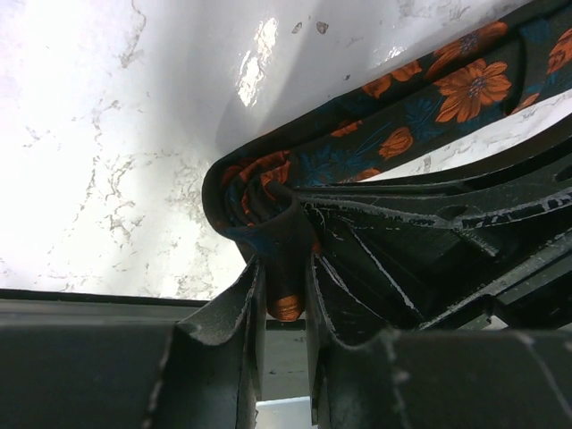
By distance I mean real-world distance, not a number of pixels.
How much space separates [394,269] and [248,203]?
0.067 metres

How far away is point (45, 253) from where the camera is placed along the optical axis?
181mm

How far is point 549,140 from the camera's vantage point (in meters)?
0.117

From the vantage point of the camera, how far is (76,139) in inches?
5.94

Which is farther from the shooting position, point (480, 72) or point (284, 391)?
point (284, 391)

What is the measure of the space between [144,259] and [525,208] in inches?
7.39

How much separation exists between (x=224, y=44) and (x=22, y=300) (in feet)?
0.591

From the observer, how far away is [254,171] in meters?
0.170

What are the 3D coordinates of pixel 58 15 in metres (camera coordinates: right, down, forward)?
(-0.082, -0.071, 0.123)

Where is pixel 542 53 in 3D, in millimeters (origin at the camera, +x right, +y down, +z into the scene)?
(127, -82, 176)

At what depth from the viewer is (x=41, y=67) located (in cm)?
13.1

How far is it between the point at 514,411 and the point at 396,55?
0.175 m

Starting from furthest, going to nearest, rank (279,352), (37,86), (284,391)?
(284,391)
(279,352)
(37,86)

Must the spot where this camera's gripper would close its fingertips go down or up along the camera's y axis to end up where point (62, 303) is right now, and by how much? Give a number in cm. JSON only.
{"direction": "down", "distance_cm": 3.4}

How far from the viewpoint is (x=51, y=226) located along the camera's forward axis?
173 millimetres

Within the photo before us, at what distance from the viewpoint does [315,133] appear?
7.03 inches

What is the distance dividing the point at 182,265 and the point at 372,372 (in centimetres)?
19.4

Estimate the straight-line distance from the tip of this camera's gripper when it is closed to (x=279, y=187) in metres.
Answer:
0.031

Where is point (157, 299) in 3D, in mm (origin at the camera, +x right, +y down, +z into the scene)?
(-88, 55, 229)

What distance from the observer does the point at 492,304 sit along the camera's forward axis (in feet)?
0.355

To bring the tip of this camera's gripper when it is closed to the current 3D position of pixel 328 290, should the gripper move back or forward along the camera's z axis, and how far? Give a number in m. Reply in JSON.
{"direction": "back", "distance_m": 0.050}

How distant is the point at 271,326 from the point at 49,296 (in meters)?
0.159

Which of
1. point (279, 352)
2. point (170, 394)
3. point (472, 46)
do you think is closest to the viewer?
point (170, 394)

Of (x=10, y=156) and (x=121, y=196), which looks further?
(x=121, y=196)

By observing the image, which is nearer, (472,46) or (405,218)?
(405,218)

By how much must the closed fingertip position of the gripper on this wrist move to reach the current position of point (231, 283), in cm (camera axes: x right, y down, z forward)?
(-4.0, 2.8, 9.2)

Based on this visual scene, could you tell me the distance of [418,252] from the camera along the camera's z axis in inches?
5.07
